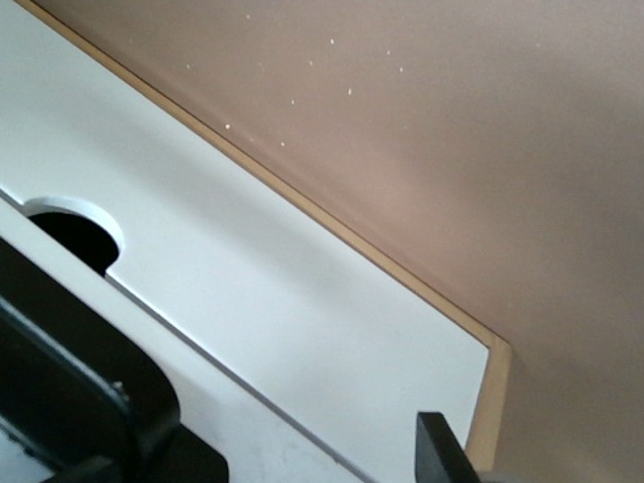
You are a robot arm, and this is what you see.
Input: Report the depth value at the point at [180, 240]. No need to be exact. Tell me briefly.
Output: Along the camera's viewing axis, the point at [180, 240] is 8 inches out.
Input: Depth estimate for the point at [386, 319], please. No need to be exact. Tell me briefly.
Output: The camera is separated from the point at [386, 319] by 9 inches.
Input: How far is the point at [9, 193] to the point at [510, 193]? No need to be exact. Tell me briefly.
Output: Measured point to point, the point at [9, 193] and the point at [510, 193] are 8 inches apart.
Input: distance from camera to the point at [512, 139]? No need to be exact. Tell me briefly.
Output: The point at [512, 139] lies at roughly 8 inches from the camera.
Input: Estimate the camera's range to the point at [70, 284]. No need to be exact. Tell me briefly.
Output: Along the camera's viewing axis, the point at [70, 284] is 6 inches out.
